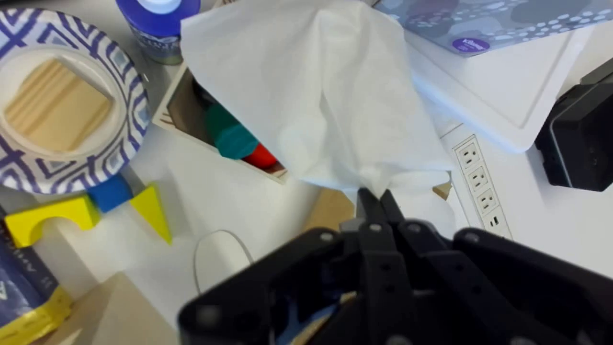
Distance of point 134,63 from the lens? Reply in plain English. Along the camera's viewing axis, point 134,63 is 34 centimeters out.
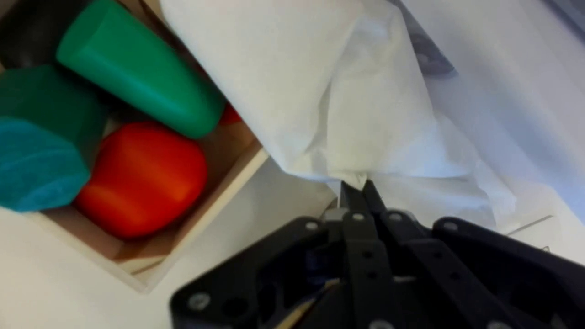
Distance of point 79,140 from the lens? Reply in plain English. Along the camera's viewing axis, point 79,140 is 11 centimeters out.
